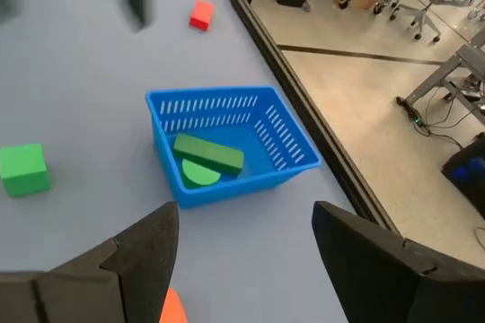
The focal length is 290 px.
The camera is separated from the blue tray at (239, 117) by 34.2 cm.
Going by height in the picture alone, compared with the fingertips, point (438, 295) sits lower.
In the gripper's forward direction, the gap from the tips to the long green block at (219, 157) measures 19.0 cm.
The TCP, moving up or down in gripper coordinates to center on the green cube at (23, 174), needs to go 2.8 cm down.
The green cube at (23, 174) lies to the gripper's left.
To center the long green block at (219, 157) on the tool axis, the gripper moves 0.9 cm left and 4.5 cm down.
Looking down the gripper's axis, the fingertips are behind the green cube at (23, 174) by 10.2 cm.
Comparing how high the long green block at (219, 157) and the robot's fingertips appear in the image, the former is higher.
